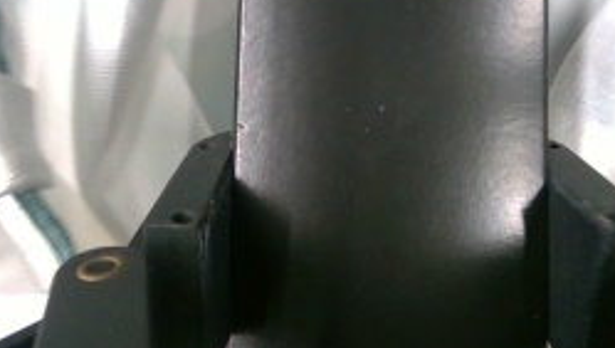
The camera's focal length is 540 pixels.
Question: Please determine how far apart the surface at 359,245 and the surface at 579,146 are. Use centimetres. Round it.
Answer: 10

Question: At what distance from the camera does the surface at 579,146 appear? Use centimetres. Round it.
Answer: 15

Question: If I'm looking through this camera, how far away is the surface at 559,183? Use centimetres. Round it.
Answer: 8

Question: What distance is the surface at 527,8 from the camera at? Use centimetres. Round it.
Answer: 9

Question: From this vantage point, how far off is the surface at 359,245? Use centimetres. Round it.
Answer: 8

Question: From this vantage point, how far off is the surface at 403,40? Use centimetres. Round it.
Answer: 9

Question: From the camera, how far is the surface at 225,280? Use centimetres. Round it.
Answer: 9

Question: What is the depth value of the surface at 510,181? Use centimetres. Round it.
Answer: 8

